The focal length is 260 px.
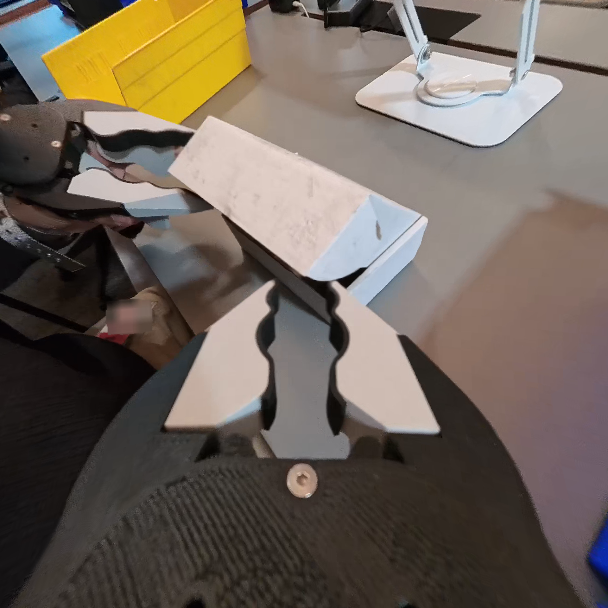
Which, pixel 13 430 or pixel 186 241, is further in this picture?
pixel 186 241

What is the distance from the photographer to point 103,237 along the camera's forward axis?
1286 mm

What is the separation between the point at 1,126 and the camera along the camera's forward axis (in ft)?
0.626

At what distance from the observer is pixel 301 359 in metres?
0.222

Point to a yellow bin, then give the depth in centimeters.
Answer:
[158, 59], 37.7 centimeters

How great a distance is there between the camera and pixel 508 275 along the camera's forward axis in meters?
0.225

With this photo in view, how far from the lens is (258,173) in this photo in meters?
0.152

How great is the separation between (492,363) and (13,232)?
1.408ft

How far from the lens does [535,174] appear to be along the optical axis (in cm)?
27.1

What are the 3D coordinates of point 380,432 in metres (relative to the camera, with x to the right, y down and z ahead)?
(0.019, 0.032, 0.064)

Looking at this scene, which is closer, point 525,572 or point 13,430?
point 525,572

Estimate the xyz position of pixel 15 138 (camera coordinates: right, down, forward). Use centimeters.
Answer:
(-21.5, -12.3, 19.0)

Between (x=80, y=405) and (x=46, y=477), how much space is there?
2.13 inches

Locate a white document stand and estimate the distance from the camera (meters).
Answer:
[460, 95], 0.338 meters

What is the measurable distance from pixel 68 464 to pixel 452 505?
0.258 m

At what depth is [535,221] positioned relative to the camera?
245 millimetres

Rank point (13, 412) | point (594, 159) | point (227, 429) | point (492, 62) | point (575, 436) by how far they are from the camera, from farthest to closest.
point (492, 62) → point (594, 159) → point (13, 412) → point (575, 436) → point (227, 429)

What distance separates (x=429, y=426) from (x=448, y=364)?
16.0 centimetres

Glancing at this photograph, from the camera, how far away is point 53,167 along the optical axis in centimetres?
18.9
